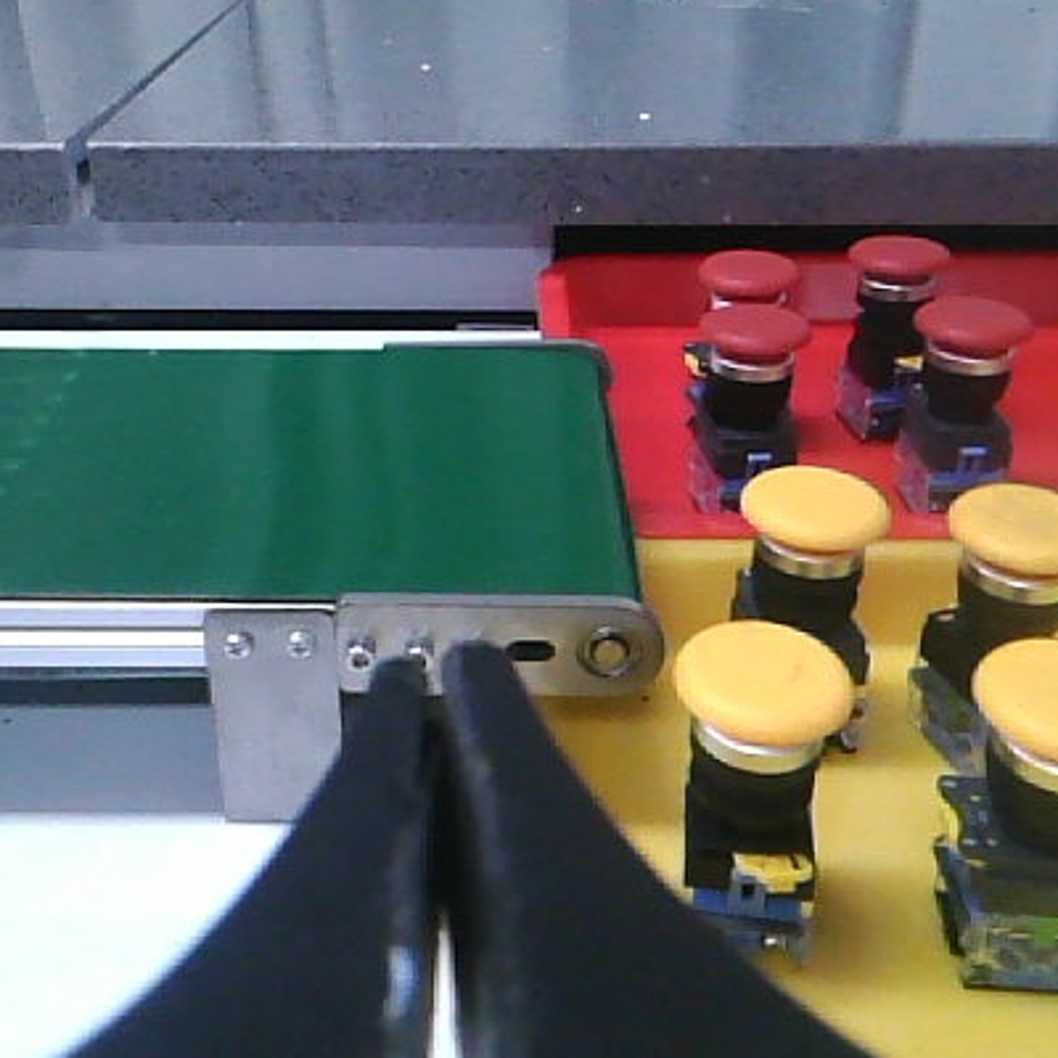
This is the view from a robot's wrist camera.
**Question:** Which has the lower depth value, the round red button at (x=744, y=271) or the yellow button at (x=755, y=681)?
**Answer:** The yellow button sits closer.

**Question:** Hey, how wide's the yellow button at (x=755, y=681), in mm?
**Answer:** 37 mm wide.

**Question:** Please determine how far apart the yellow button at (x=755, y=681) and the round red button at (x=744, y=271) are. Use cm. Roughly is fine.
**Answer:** Looks like 24 cm.

